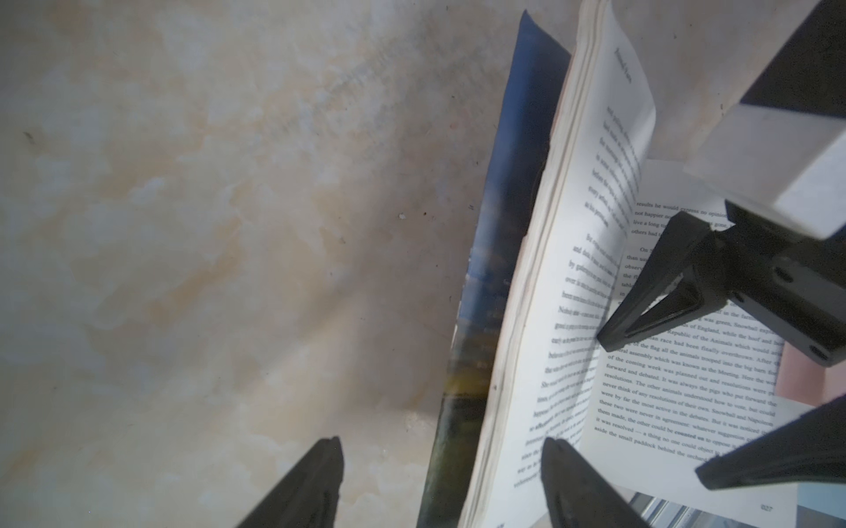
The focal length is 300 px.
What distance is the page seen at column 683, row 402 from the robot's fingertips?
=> 202 mm
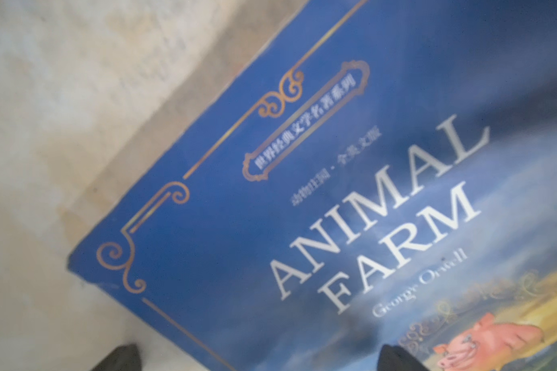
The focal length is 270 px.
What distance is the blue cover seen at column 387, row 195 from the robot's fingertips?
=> 67 mm
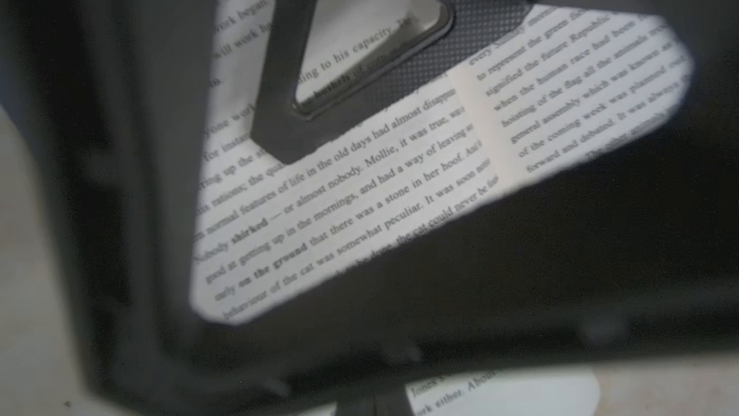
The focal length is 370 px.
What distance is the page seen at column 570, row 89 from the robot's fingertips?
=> 121 mm
